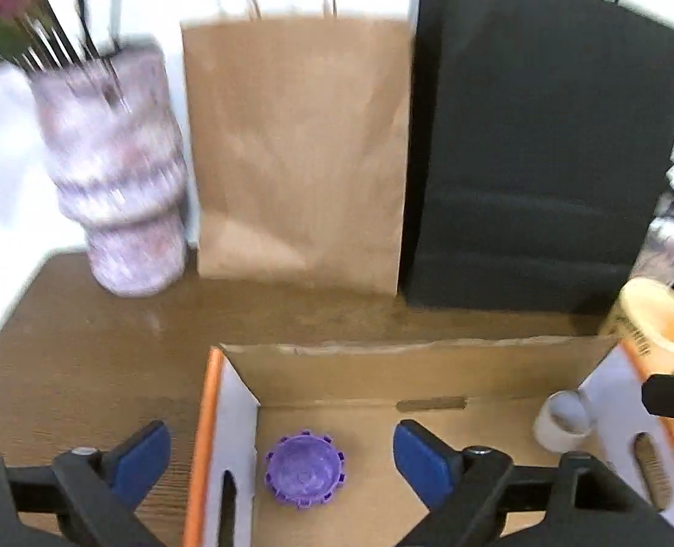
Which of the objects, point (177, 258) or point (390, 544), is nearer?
point (390, 544)

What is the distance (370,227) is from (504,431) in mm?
223

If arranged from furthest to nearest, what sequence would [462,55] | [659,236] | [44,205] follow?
1. [44,205]
2. [659,236]
3. [462,55]

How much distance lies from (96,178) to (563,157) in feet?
1.349

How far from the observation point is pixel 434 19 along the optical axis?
0.317 metres

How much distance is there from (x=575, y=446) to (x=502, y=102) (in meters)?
0.284

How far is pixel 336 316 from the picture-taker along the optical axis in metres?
0.436

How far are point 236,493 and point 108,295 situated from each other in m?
0.288

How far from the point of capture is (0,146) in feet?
1.443

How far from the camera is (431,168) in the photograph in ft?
1.245

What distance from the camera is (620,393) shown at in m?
0.313

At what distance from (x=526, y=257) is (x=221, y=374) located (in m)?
0.311

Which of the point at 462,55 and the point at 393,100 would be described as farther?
the point at 393,100

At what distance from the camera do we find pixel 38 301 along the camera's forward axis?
426 mm

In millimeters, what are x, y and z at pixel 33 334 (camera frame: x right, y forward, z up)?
(-306, 385, -57)

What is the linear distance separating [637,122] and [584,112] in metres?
0.062

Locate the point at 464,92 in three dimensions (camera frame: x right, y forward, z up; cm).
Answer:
(10.6, 34.1, 14.8)

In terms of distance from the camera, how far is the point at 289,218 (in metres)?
0.440

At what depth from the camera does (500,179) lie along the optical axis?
38.3 centimetres

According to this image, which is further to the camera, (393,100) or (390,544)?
(393,100)

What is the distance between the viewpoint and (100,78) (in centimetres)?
30.3

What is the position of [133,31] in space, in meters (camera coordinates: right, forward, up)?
(-0.197, 0.383, 0.252)

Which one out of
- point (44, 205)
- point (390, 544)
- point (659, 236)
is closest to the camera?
point (390, 544)
